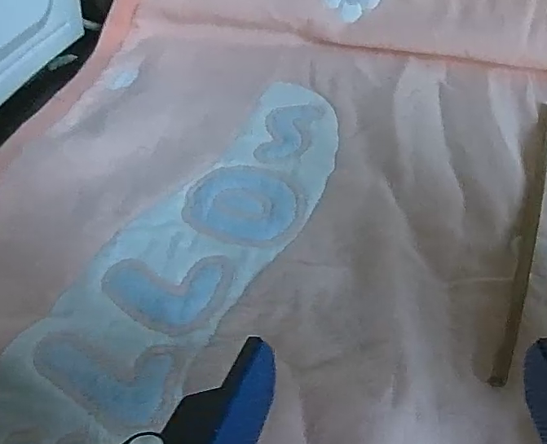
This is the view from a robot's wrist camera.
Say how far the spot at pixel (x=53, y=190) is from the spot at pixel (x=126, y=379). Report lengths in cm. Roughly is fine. Approximately 12 centimetres
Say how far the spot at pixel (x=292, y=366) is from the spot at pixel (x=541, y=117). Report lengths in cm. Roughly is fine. Approximately 24 centimetres
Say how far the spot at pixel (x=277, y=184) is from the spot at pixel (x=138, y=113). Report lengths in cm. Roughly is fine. Approximately 11 centimetres
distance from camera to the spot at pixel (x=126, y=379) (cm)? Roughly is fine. Approximately 17 centimetres
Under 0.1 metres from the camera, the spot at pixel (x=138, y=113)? No
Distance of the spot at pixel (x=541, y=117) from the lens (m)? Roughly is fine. Approximately 0.30 metres
